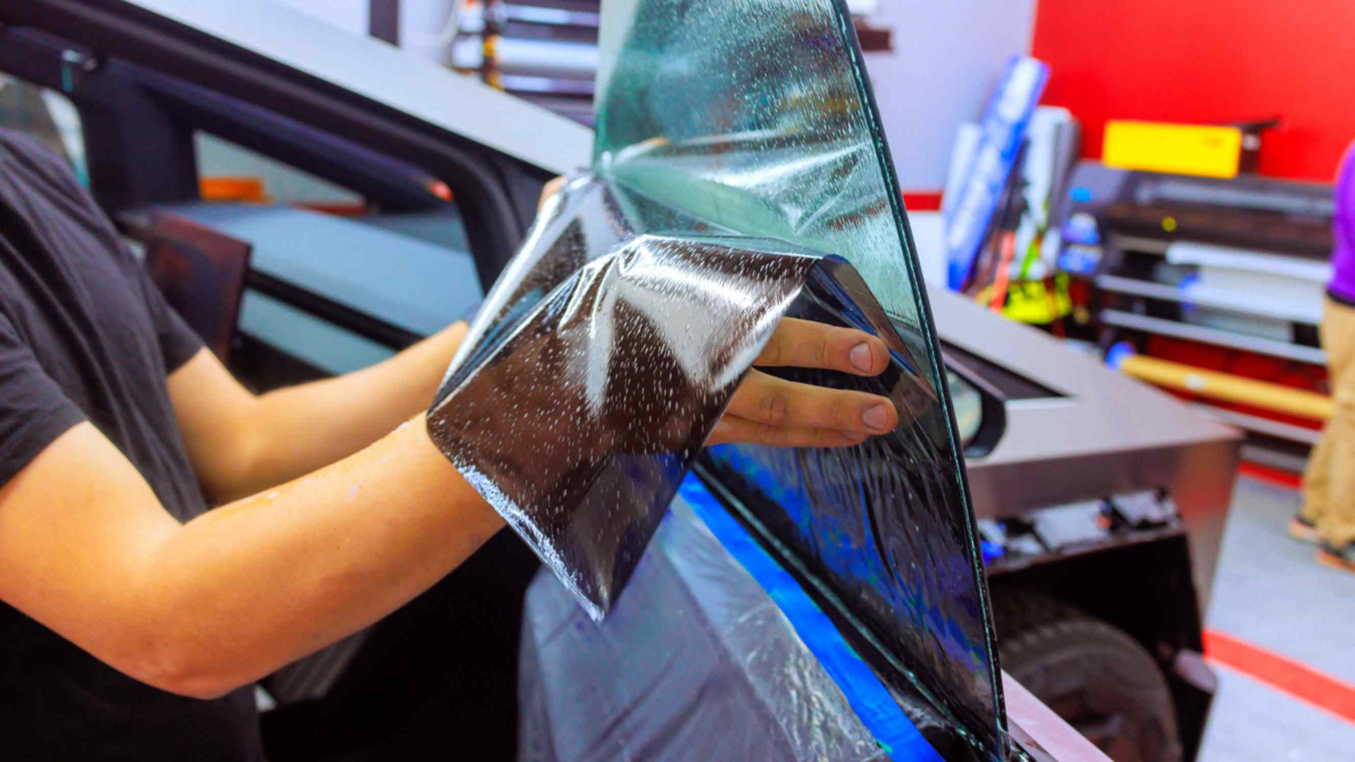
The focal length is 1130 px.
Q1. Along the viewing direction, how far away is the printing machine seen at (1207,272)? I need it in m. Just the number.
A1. 4.31

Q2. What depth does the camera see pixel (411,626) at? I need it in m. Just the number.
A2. 1.83

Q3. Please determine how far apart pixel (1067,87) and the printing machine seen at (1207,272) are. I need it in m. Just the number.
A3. 1.64

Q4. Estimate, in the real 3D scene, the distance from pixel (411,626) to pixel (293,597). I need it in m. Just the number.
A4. 0.83

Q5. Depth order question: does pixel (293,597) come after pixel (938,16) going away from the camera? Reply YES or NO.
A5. NO.

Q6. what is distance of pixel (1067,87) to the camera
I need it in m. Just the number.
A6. 5.58

